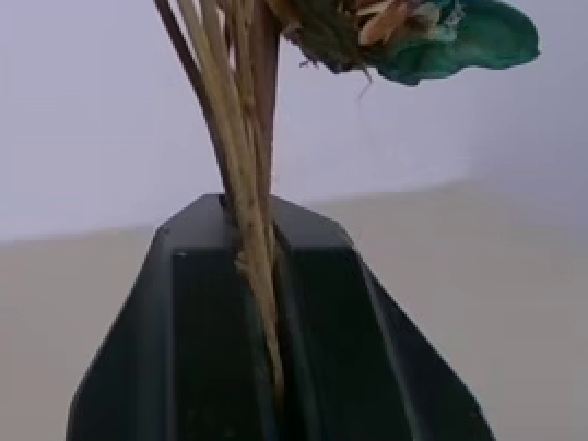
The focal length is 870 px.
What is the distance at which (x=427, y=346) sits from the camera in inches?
2.97

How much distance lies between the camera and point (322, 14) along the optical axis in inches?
3.59

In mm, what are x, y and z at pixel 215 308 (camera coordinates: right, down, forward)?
(-7, 7, 73)

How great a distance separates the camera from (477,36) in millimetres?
95

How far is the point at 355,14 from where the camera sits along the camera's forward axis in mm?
91

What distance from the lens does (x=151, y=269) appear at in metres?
0.079

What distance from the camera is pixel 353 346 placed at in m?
0.072

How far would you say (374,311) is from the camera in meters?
0.077

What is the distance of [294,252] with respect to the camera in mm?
83

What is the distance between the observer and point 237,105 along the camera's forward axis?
0.280ft
